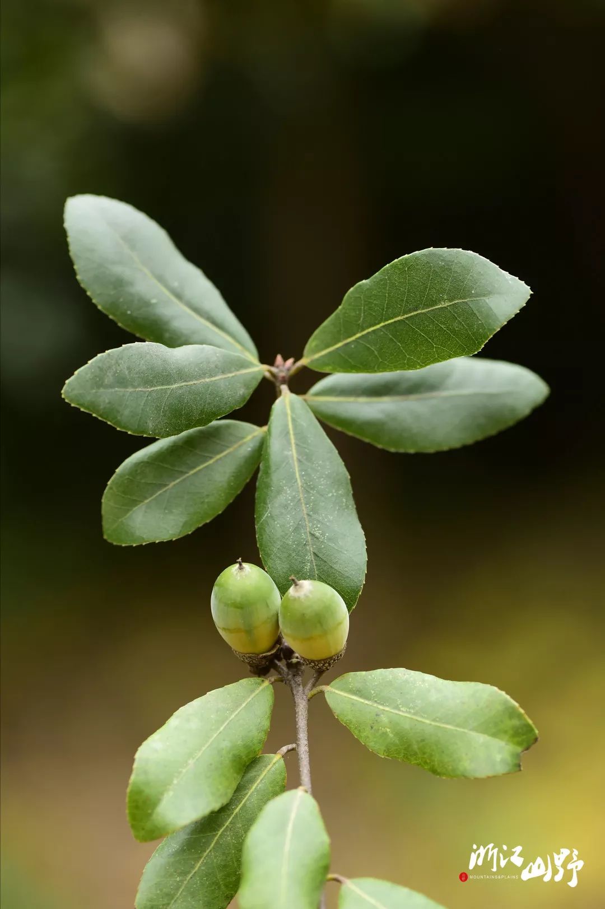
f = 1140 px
> Is the acorn at column 247, row 613 more remote from the camera than point column 451, row 372? (Y/N)
N
> Give me the depth of the pair of acorns.
About 0.212 meters
> Quick one: depth of point column 165, row 265?
About 0.256 meters
> If you stretched a string from the pair of acorns at column 278, row 617 straight to point column 165, row 265, how long would it be?
About 0.089 meters
> Please report the distance between the lens and point column 295, row 536.
About 0.225 meters
